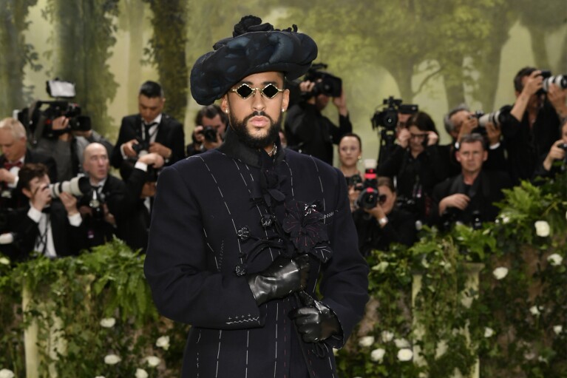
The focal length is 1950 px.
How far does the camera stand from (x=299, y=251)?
5578 mm

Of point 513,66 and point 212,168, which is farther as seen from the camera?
point 513,66

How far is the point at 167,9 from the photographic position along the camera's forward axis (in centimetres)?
2581

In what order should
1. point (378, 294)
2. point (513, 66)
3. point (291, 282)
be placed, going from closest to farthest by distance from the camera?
1. point (291, 282)
2. point (378, 294)
3. point (513, 66)

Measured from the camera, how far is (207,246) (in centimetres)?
591

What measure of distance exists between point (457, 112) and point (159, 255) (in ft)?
37.9

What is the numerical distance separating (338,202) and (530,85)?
28.1 ft

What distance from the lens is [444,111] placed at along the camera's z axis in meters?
25.7

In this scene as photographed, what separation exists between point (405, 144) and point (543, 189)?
333 centimetres

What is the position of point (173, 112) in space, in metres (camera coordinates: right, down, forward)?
(-1.46, -1.01, 25.81)

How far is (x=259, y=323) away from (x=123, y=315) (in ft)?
19.2

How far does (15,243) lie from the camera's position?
13.4 metres

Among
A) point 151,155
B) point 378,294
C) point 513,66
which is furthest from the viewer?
point 513,66

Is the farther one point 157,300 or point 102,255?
point 102,255

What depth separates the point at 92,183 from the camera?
14.6 meters

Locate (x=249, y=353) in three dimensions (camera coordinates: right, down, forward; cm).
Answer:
(-10, 49, 579)

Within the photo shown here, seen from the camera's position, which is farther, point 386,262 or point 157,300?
point 386,262

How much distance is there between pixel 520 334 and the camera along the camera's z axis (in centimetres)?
1161

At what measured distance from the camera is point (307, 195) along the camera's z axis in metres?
6.11

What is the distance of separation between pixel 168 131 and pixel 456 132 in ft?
8.26

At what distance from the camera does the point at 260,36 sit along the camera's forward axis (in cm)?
573

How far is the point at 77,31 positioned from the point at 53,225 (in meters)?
11.5

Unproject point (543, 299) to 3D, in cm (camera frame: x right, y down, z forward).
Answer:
(155, 66, 1164)
